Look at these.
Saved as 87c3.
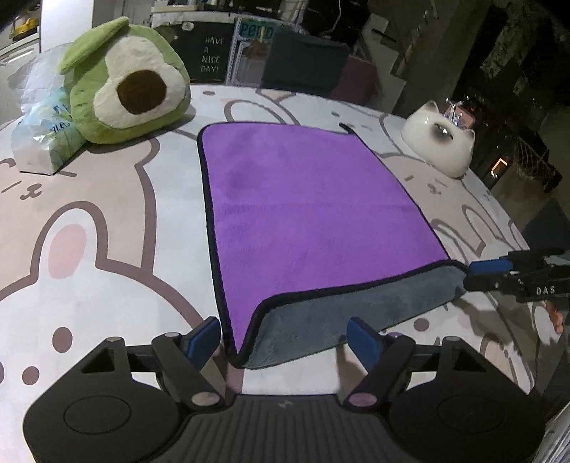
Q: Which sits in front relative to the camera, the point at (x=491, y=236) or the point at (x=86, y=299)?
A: The point at (x=86, y=299).
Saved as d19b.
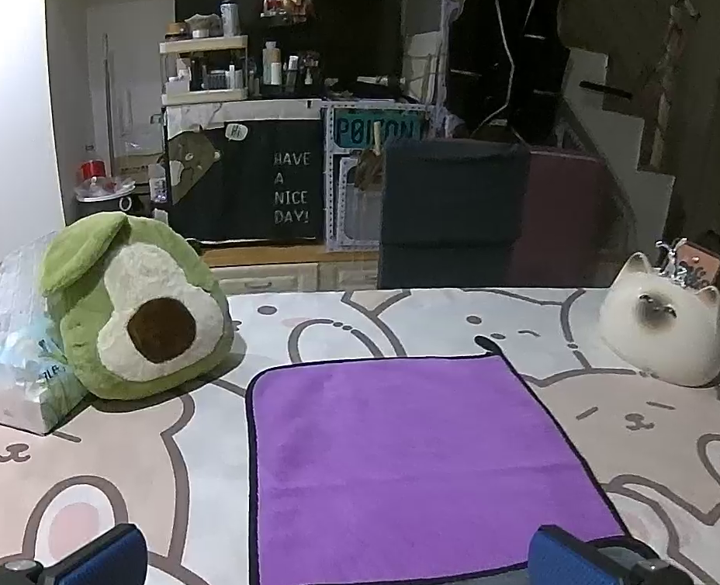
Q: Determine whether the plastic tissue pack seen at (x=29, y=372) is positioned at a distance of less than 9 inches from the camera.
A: No.
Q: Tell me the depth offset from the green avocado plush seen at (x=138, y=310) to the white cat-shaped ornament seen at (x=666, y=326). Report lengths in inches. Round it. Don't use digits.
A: Three inches.
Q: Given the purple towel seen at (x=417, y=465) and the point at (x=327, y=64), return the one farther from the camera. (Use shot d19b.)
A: The point at (x=327, y=64).
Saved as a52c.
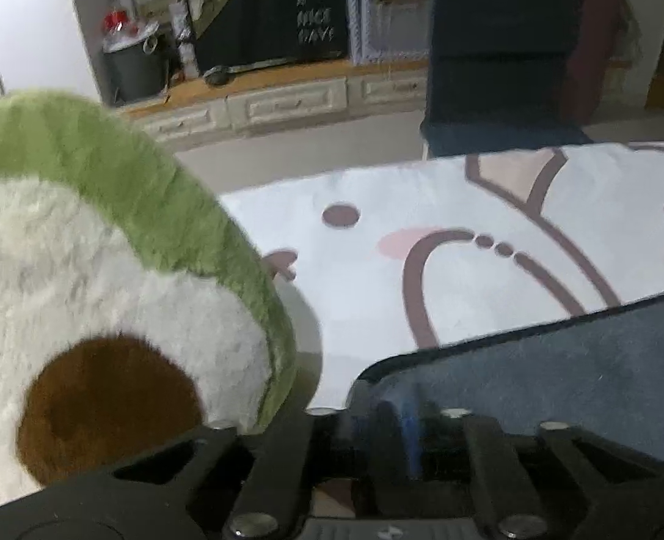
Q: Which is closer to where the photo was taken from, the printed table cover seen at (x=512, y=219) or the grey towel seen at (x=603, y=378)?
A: The grey towel.
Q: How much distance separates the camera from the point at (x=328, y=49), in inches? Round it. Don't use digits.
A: Sixty-eight inches.
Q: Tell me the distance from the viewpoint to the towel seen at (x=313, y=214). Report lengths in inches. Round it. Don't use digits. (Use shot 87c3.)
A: Eleven inches.
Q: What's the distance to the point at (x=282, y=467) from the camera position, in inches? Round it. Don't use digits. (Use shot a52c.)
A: Three inches.
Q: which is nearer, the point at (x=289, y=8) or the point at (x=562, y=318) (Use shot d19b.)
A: The point at (x=562, y=318).
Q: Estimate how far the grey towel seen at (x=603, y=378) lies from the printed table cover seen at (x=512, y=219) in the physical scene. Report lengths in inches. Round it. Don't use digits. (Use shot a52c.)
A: Five inches.
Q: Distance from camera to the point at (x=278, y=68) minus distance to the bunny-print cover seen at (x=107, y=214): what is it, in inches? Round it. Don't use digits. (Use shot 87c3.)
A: Twenty-eight inches.
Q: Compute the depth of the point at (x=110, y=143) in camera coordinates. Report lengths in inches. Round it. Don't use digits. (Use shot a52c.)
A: Six inches.
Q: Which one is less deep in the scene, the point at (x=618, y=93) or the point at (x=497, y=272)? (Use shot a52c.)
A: The point at (x=497, y=272).
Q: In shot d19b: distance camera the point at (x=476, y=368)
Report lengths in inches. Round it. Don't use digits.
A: Twenty-four inches.
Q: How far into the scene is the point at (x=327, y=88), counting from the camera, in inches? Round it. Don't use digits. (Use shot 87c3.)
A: Forty-four inches.
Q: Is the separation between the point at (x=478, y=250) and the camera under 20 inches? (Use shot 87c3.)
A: Yes.
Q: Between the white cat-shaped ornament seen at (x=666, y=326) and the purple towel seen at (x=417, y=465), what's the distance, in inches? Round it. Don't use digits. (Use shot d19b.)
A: Fourteen inches.
